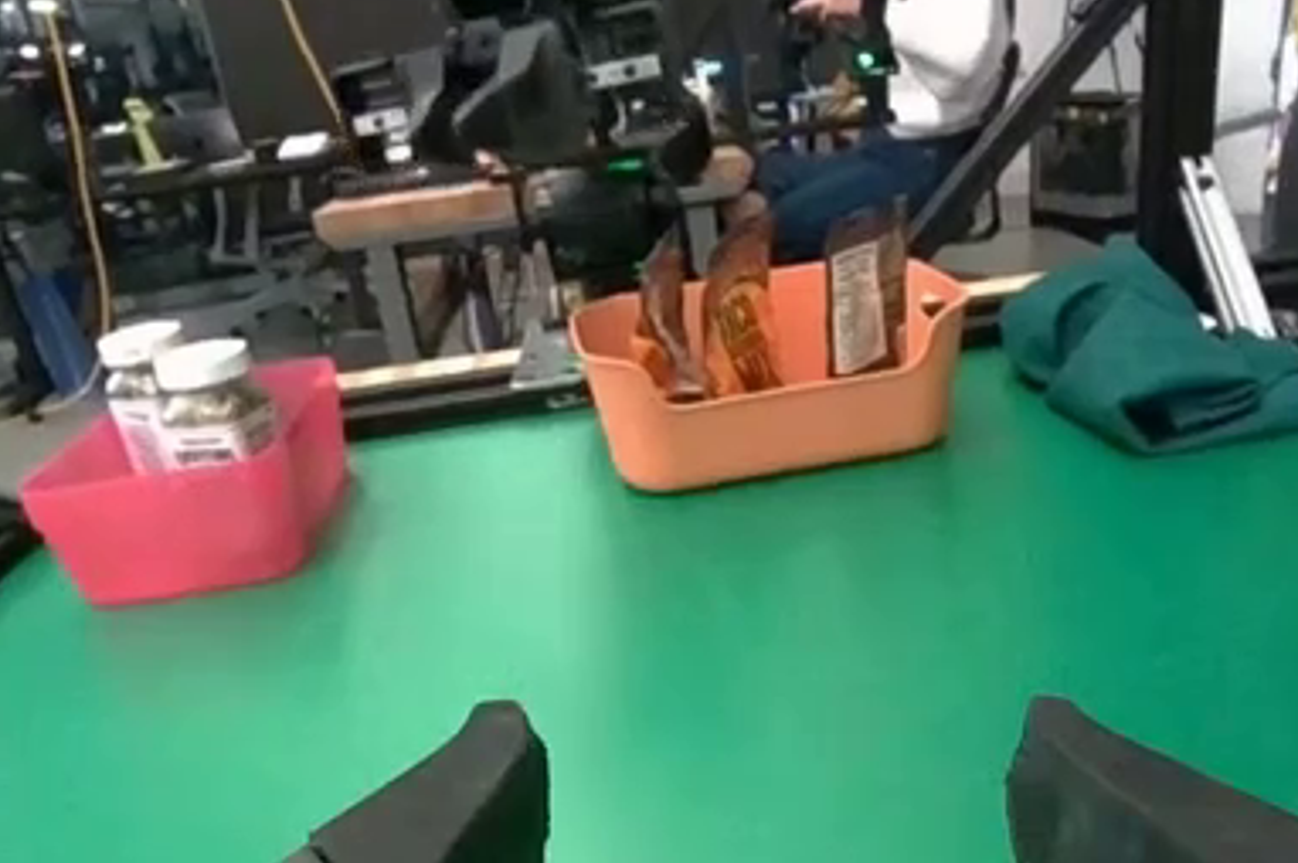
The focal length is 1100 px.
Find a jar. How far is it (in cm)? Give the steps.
Location: (222, 416)
Edge pixels: (205, 341), (222, 462)
Size in pixels = √((222 - 205)² + (462 - 341)²) = 122 px
Physical size ≈ 6.2 cm
Distance from the camera = focal length × physical size / size in pixels = 1100 × 6.2 / 122 = 55.9 cm
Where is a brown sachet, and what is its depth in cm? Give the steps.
Location: (735, 307)
Edge pixels: (736, 226), (743, 393)
Size in pixels = √((743 - 736)² + (393 - 226)²) = 167 px
Physical size ≈ 8.7 cm
Distance from the camera = focal length × physical size / size in pixels = 1100 × 8.7 / 167 = 57.3 cm
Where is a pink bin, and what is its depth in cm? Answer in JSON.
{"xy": [181, 535], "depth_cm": 54.2}
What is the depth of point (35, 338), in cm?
454.8
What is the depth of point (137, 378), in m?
0.612
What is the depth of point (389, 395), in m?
0.799
